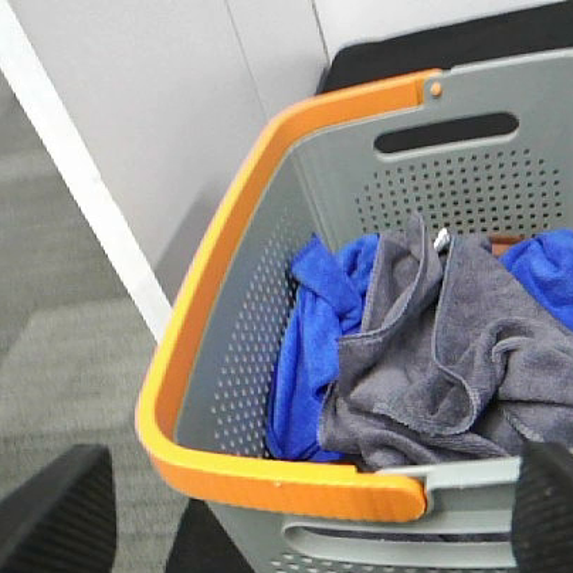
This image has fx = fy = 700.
[request] Assuming x increases rightward, does the towel at (465, 363) have a larger x-coordinate than the image's centre pixel?
[reply] yes
[request] Taking rightward in the camera view as positive, is the sideways position of the orange handle at (217, 271) minus that of the gripper positive or negative?
[reply] negative
[request] During a left-to-right gripper sweep in the camera's view, is the orange handle at (217, 271) reached after or before the gripper's present spot?
[reply] before
[request] After exchanging the two side halves of this picture, would the right half contain the part of the towel at (465, 363)?
[reply] no
